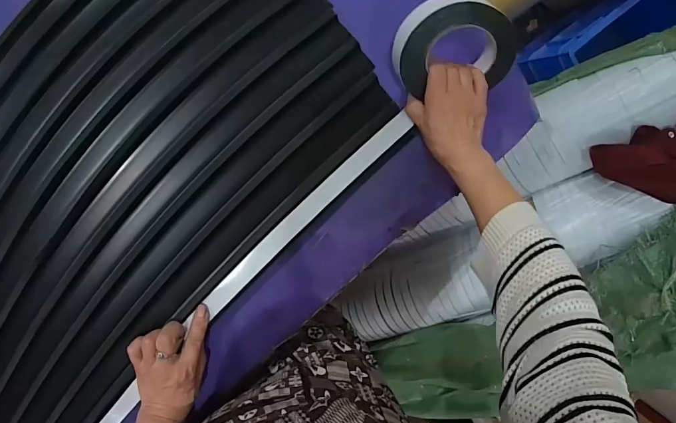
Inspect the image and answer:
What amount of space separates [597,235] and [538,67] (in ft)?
1.706

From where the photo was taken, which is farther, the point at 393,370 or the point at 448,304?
the point at 393,370

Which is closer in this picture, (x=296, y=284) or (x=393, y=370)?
(x=296, y=284)

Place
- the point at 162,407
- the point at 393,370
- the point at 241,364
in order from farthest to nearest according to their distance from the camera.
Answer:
the point at 393,370
the point at 241,364
the point at 162,407

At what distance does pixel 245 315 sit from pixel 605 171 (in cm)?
65.1

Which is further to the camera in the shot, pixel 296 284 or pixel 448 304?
pixel 448 304

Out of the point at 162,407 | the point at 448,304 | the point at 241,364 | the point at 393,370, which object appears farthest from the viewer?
the point at 393,370

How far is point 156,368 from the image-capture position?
1.196 feet

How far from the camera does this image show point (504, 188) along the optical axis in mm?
382

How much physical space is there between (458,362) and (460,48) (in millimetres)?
708

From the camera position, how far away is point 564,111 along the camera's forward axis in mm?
641

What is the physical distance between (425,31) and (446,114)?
3.52 inches

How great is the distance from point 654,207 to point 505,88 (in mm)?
450

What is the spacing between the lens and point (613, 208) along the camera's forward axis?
2.188 feet

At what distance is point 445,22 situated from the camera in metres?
0.349

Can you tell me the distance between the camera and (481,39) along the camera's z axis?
41.0cm

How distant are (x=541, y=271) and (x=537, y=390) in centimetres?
10.6

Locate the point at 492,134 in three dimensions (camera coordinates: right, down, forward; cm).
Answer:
(18.2, -9.9, 46.2)

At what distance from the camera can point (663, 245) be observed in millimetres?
592

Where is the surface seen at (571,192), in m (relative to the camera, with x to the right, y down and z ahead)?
(0.457, -0.059, 0.716)

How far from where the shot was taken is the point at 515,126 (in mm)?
485

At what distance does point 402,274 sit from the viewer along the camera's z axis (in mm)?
915

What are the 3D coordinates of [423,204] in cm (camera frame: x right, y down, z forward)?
(9.8, -1.0, 46.9)
